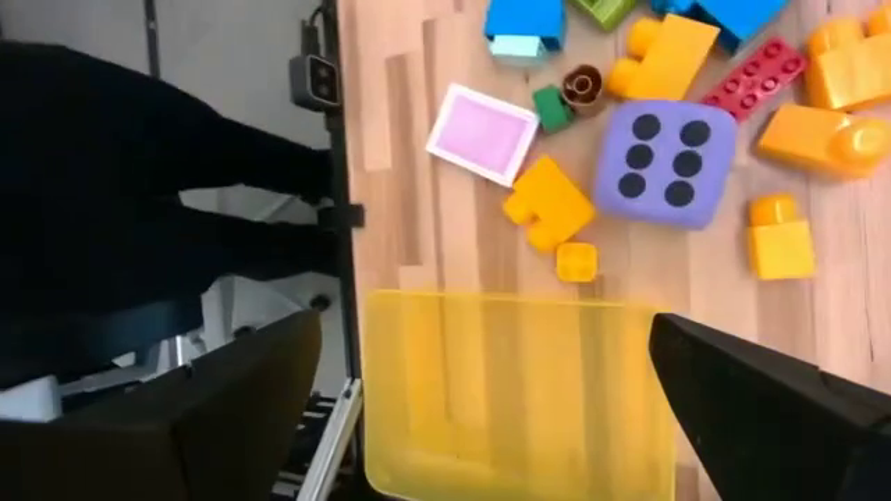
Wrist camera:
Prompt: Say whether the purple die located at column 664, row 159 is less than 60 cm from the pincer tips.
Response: yes

